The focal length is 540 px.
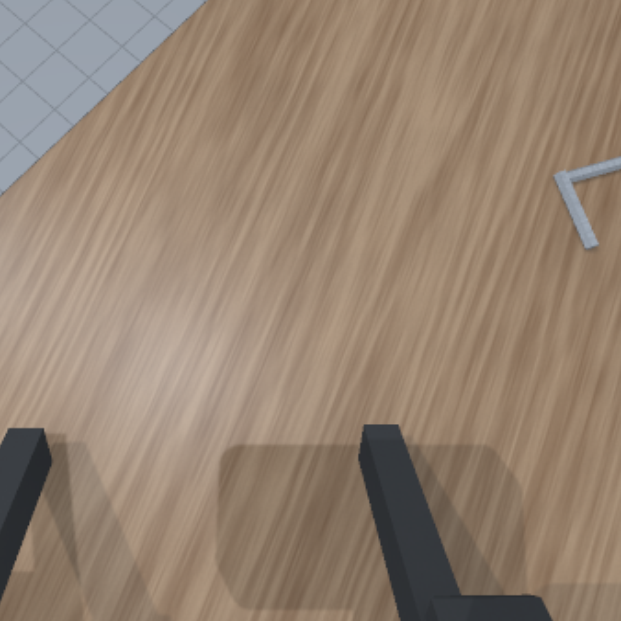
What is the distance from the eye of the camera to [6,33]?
0.161 m

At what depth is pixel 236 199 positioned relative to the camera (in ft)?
0.514

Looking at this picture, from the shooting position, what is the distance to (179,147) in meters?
0.158

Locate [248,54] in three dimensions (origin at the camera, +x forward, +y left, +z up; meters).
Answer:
(0.168, 0.019, 0.080)

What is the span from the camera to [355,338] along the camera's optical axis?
15.1 centimetres

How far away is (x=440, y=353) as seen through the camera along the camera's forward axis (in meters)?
0.153

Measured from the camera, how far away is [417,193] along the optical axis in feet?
0.534

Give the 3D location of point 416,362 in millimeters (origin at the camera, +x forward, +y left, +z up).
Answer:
(152, -28, -14)

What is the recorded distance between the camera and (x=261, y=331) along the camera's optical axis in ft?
0.489

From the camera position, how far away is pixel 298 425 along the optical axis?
0.144 metres

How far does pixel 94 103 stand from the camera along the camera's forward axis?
158mm
